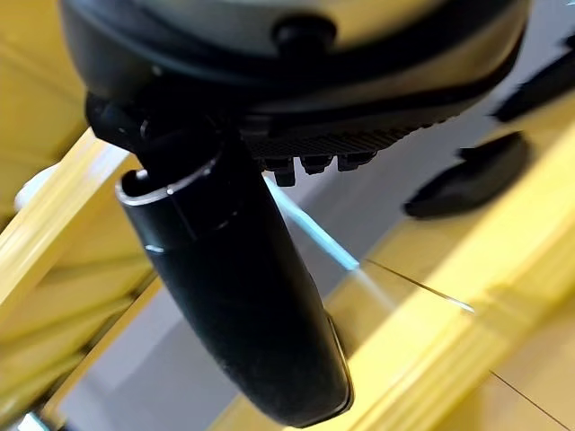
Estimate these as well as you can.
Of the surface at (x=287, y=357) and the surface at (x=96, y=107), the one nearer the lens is the surface at (x=96, y=107).
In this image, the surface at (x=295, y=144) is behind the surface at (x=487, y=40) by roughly 24 mm.
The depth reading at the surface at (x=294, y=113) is 62 mm.
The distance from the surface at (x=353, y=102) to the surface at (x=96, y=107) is 55 mm.
